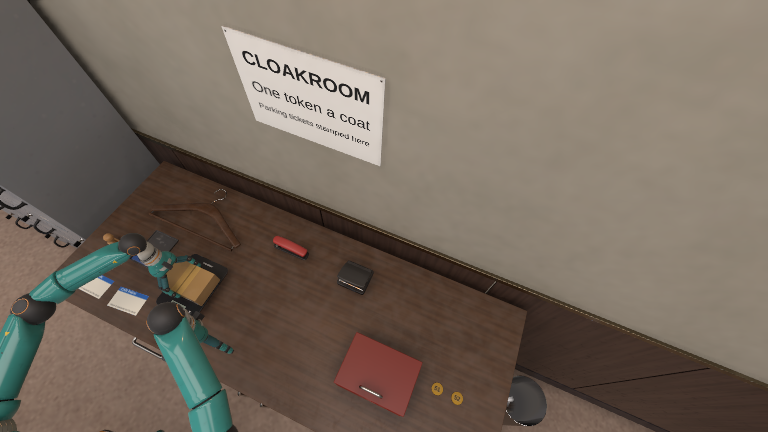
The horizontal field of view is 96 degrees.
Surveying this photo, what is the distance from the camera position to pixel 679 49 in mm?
501

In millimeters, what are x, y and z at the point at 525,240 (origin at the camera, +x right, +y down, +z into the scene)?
(414, 72, 1020)

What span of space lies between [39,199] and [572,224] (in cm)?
176.2

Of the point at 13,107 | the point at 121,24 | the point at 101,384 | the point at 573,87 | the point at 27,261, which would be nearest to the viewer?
the point at 573,87

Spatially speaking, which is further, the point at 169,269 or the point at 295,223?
the point at 295,223

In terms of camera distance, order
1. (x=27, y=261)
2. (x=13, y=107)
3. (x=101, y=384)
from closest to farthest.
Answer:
(x=13, y=107) → (x=101, y=384) → (x=27, y=261)

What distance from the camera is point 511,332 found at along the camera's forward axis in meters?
1.28

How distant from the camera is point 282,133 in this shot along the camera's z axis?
1.09m

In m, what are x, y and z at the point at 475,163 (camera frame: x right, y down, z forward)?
(0.223, -0.128, 0.850)

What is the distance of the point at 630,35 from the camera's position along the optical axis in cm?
51.1

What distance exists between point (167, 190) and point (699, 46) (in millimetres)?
1737

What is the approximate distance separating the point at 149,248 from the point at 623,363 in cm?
179.7

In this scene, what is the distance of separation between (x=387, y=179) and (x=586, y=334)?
0.98 metres

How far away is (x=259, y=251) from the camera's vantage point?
1397mm

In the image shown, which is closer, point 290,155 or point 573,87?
point 573,87

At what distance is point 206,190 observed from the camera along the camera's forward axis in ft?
5.03

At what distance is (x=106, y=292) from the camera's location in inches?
50.75

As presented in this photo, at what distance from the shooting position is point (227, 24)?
0.81 m

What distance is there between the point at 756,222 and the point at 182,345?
3.899 feet

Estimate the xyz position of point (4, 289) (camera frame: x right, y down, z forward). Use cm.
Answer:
(-235.8, 45.7, 216.5)

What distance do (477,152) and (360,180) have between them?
0.42 m

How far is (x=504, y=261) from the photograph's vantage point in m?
1.16

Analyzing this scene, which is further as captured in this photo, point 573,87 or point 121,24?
point 121,24
